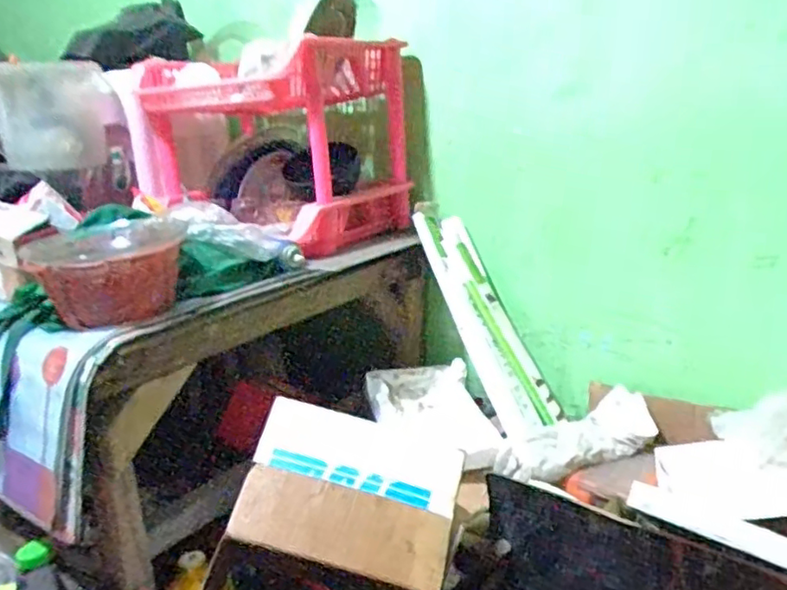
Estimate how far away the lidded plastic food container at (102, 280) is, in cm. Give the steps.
Opposite edges: (19, 263), (186, 234)
True span ≈ 22.7 cm
Apparent span = √((186 - 19)² + (263 - 234)²) = 169 px
Focal length ≈ 630 px
Depth = focal length × true span / apparent span = 630 × 22.7 / 169 = 84.6 cm
